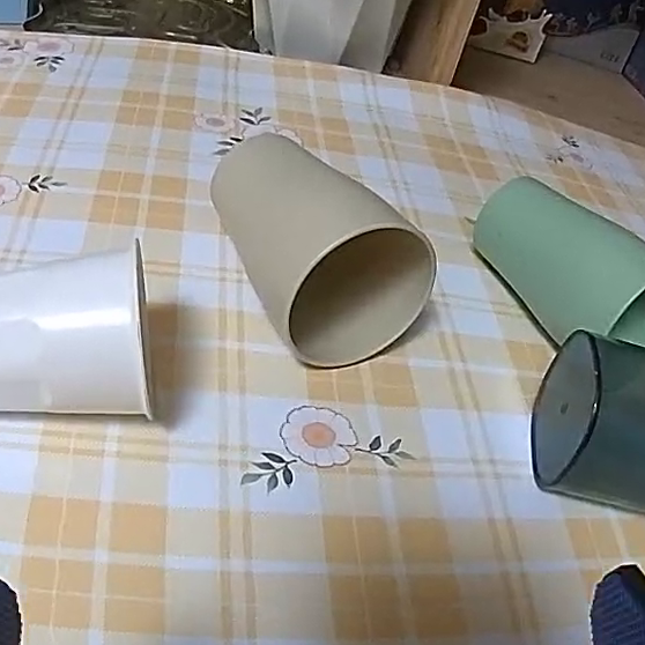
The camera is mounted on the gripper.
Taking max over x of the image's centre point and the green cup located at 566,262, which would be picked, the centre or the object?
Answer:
The object.
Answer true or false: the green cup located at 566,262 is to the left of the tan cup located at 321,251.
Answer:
False.
